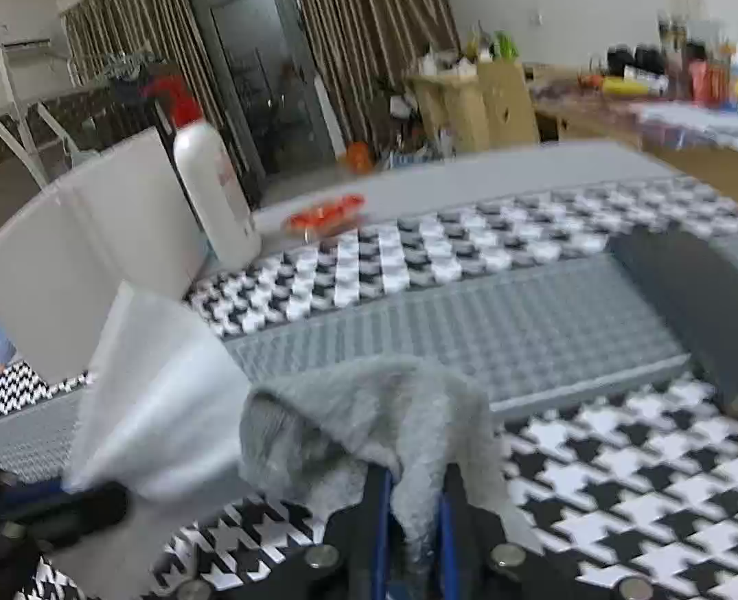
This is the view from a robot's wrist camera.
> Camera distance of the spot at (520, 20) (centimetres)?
189.7 centimetres.
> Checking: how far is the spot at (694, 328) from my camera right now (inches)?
6.5 inches.
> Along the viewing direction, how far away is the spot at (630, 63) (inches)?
35.4 inches.
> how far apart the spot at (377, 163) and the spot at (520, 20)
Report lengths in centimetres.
179.1 centimetres.
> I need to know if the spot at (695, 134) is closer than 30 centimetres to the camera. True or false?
False.
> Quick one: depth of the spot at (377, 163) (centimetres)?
346.6 centimetres.
